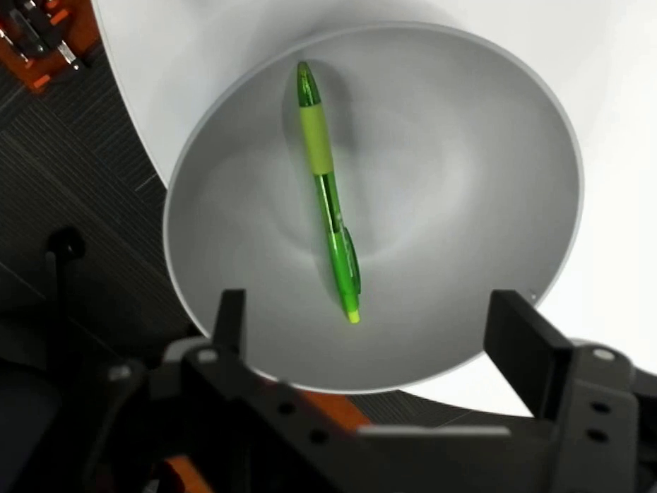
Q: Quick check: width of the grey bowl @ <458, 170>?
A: Probably around 16.5 cm.
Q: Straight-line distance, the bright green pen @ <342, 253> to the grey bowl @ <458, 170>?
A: My estimate is 7.0 cm.
